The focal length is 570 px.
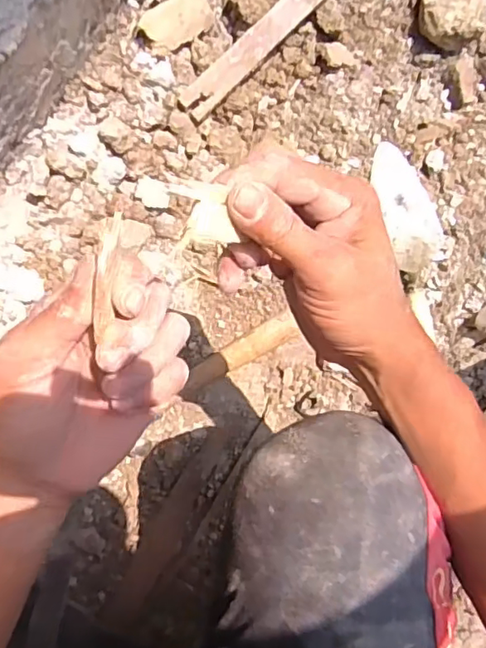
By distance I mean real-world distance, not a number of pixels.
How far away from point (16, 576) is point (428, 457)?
0.231 m

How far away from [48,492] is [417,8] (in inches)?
27.60

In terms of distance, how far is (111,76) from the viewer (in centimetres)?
62.0

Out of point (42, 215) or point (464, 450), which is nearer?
point (464, 450)

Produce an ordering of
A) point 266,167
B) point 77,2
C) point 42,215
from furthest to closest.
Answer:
point 42,215
point 77,2
point 266,167

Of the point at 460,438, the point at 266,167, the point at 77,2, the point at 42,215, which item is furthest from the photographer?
the point at 42,215

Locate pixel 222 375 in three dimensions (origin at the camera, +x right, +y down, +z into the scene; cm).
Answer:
(-2.0, 5.7, 63.0)

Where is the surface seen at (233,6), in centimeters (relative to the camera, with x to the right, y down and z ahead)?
(-0.8, -35.9, 66.1)

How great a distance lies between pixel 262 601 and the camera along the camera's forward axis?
307 millimetres

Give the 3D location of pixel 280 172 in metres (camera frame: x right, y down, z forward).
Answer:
(0.019, -0.073, 0.278)

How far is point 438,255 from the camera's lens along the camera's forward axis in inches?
28.46

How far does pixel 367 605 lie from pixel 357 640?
0.020 m

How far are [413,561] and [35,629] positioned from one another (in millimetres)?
275

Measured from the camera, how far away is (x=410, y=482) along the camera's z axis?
31.1 cm

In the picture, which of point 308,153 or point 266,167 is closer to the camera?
point 266,167

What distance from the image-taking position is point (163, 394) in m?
0.301

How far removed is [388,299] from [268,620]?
0.186 metres

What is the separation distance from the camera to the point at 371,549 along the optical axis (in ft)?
0.937

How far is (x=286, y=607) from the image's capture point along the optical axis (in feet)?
0.972

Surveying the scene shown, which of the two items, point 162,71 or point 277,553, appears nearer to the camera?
point 277,553

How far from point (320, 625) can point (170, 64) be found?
0.570 metres

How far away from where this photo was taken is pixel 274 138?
68.6cm

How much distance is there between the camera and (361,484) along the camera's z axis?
0.298 meters
